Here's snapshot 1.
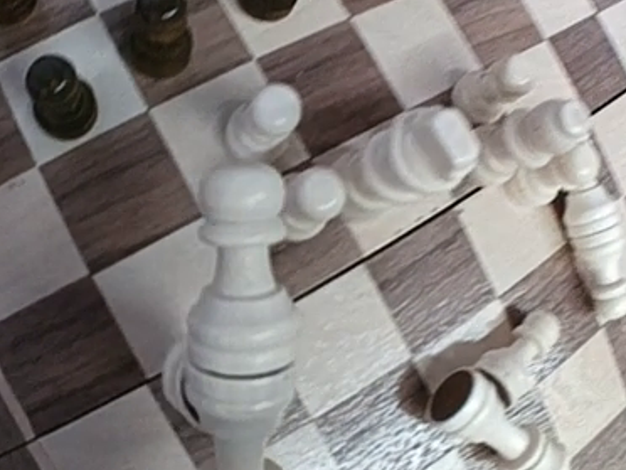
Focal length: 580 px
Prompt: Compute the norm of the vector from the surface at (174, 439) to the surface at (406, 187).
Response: 80 mm

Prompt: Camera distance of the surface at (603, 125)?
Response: 174 mm

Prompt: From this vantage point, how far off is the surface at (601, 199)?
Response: 152 mm

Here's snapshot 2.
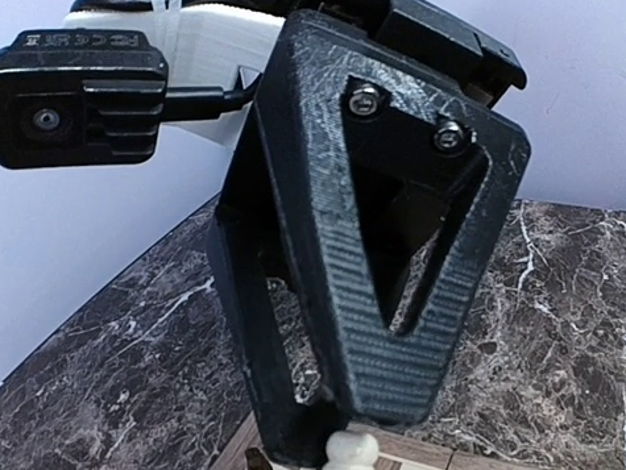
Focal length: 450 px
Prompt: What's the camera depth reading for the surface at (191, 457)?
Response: 310 mm

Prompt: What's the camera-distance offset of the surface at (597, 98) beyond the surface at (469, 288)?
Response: 435 mm

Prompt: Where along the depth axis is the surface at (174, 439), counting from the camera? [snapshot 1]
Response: 130 mm

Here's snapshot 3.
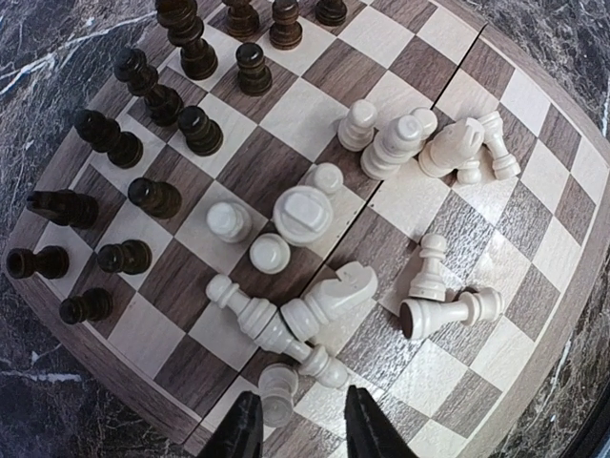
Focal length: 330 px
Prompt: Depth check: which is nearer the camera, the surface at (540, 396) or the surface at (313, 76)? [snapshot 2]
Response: the surface at (313, 76)

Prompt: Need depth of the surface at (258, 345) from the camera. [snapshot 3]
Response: 133 mm

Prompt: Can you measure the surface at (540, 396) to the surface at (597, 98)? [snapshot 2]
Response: 438 mm

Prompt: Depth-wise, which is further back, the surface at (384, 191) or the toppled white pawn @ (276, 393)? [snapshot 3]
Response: the surface at (384, 191)

